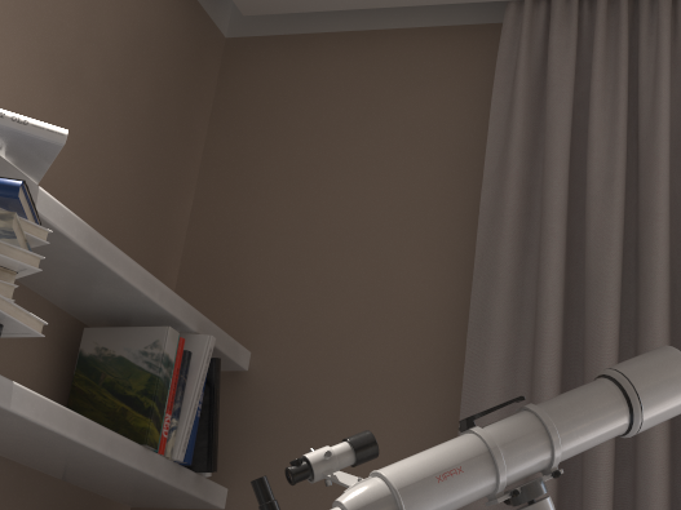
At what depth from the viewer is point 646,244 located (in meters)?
2.41

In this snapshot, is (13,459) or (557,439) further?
(13,459)

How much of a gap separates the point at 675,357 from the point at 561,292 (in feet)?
2.07

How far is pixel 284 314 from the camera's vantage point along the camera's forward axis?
282 centimetres

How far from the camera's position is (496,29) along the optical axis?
116 inches

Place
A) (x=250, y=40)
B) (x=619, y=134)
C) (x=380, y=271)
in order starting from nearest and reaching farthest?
(x=619, y=134) < (x=380, y=271) < (x=250, y=40)

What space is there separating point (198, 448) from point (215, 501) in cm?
15

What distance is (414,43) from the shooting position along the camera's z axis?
3024 millimetres

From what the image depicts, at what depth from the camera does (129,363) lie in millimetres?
2435

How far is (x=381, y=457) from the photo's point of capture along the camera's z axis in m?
2.59

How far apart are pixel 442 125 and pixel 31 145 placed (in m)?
1.22

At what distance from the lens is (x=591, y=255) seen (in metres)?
2.46

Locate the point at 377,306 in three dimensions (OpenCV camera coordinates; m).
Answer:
(0.09, 0.12, 2.74)

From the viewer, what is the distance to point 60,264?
2269 mm

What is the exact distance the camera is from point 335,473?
168 centimetres

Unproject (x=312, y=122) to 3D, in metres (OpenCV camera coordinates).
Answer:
(-0.07, -0.35, 3.03)

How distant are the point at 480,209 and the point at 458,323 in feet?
0.89

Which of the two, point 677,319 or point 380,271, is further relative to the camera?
point 380,271

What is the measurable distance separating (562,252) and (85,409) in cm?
104

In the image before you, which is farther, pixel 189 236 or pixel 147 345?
pixel 189 236

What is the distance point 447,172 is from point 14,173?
1.14m

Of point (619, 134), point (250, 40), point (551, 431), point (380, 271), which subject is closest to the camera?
point (551, 431)

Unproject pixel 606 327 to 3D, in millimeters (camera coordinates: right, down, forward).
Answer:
(559, 154, 2358)
